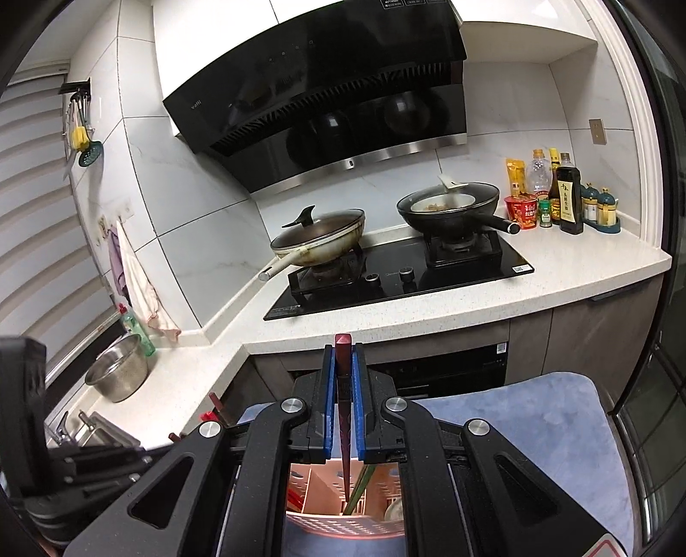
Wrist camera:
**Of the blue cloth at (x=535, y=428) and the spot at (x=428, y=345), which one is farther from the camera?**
spot at (x=428, y=345)

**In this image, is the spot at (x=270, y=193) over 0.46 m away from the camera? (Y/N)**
Y.

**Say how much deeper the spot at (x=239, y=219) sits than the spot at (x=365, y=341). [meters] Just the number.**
0.380

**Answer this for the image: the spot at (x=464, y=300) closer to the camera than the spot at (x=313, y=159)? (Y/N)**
Y.

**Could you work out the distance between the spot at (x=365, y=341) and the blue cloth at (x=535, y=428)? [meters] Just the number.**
0.403

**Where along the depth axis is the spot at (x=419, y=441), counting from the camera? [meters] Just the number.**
0.062

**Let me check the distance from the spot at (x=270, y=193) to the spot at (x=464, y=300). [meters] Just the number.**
0.852

